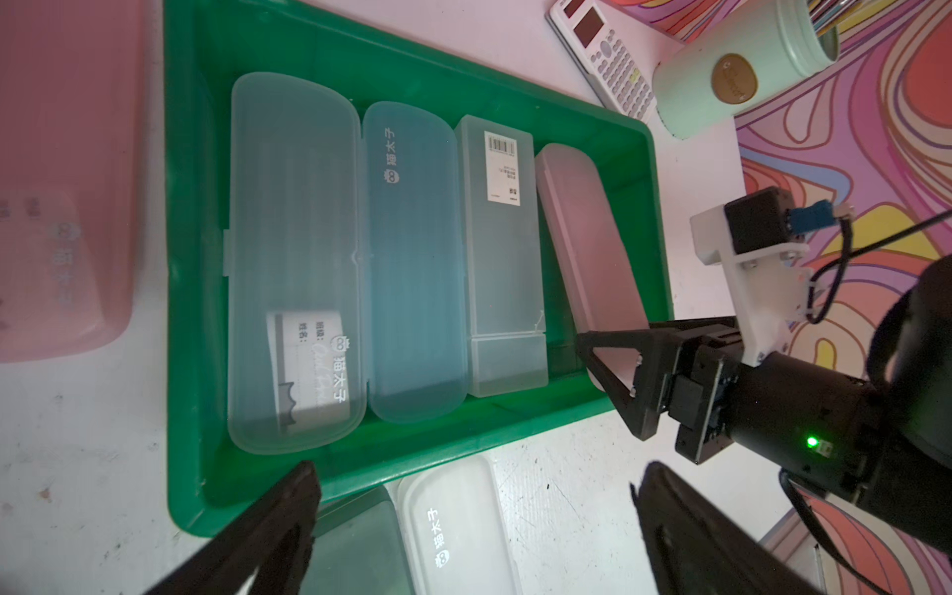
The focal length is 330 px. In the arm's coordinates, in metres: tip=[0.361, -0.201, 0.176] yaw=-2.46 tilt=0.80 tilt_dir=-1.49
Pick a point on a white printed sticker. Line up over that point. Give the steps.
White printed sticker: at (500, 145)
Where the gripper would land: (372, 412)
Offset right in the image ≈ 0.094 m
Offset up in the image ≈ 0.194 m
Image right, in the arm's axes = (cos(yaw), sin(yaw)) = (cos(-2.46), sin(-2.46)) = (-0.777, -0.630)
Image up, in the arm's axes = (-sin(yaw), cos(yaw)) = (0.630, -0.777)
Move = offset right × image right + offset up × image up = 0.094 × (-0.777, -0.630) + 0.194 × (0.630, -0.777) = (0.049, -0.210) m
Target = tip + move = (0.361, -0.201) + (0.049, -0.210) = (0.410, -0.411) m
Distance to move = √(0.049² + (-0.210)²) = 0.216 m
Lined up before the move (within 0.02 m)? 0.216 ≥ 0.02, so no
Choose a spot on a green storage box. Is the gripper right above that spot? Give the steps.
Green storage box: at (226, 38)
Where the gripper would land: (372, 412)
Offset right in the image ≈ -0.089 m
Offset up in the image ≈ 0.187 m
Image right, in the arm's axes = (cos(yaw), sin(yaw)) = (cos(-2.46), sin(-2.46)) = (-0.777, -0.630)
Image up, in the arm's axes = (-sin(yaw), cos(yaw)) = (0.630, -0.777)
Move = offset right × image right + offset up × image up = -0.089 × (-0.777, -0.630) + 0.187 × (0.630, -0.777) = (0.187, -0.089) m
Target = tip + move = (0.361, -0.201) + (0.187, -0.089) = (0.548, -0.290) m
Distance to move = √(0.187² + (-0.089)²) = 0.207 m
Lined up (within 0.02 m)? 0.207 ≥ 0.02, so no
